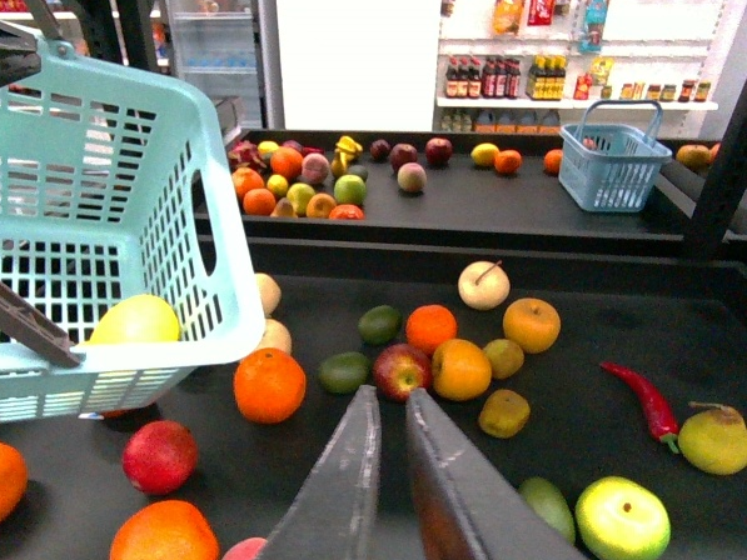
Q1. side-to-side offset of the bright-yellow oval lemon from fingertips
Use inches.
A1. Should be 7.4in to the left.

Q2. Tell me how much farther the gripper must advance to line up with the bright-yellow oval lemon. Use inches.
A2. About 10.9in, forward only.

